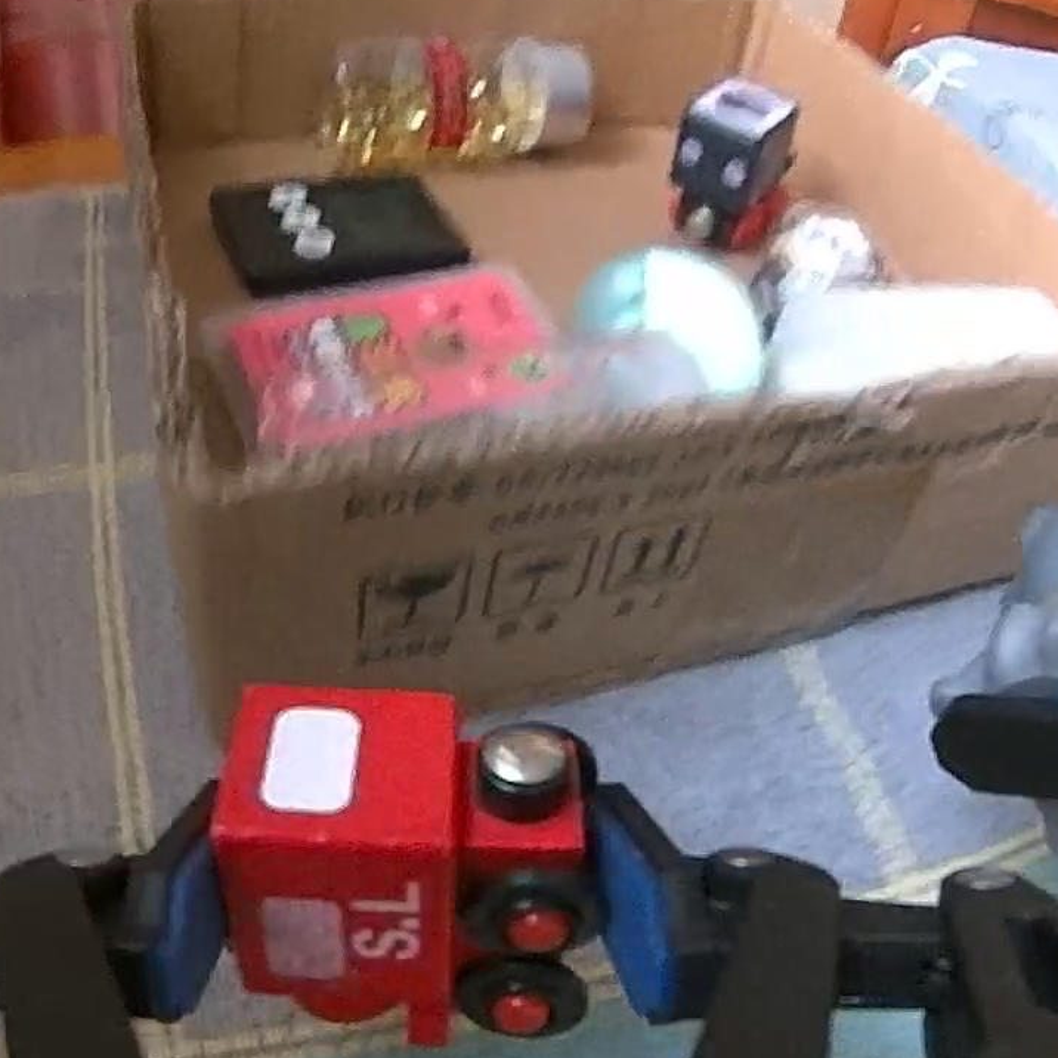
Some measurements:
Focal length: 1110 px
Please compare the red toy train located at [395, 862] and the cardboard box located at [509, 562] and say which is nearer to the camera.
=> The red toy train
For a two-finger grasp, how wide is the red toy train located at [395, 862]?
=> 4.4 centimeters
